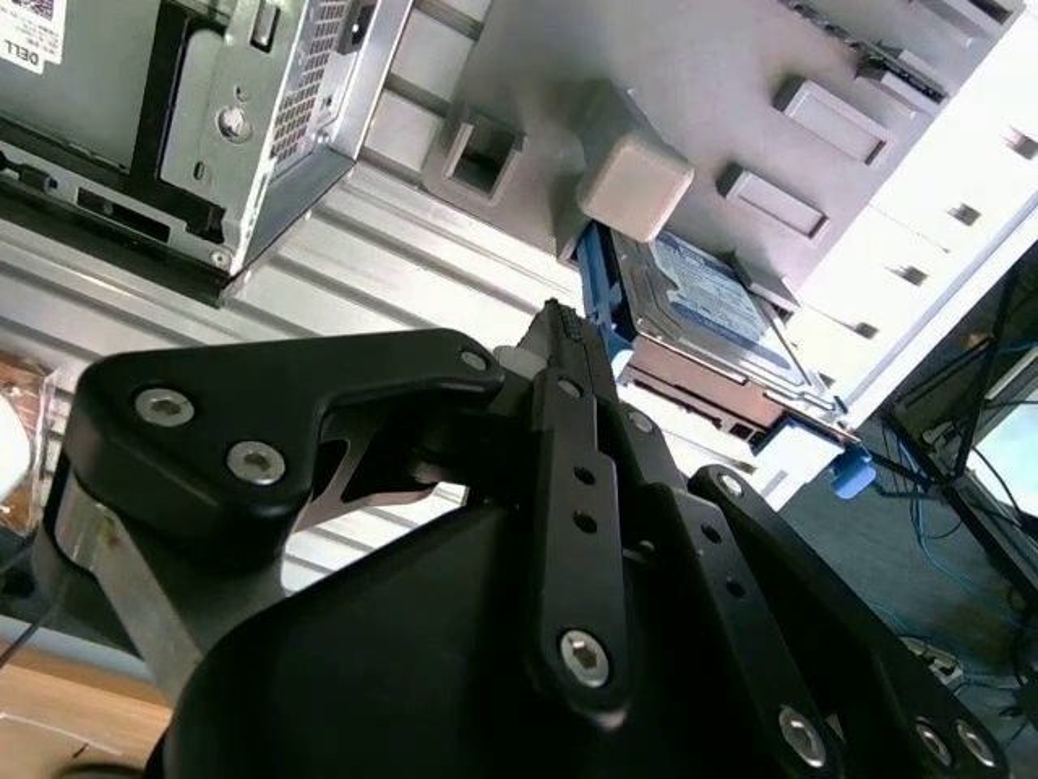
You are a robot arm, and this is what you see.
- max dimension of the grey holder block at (808,104) (millimeters): 62
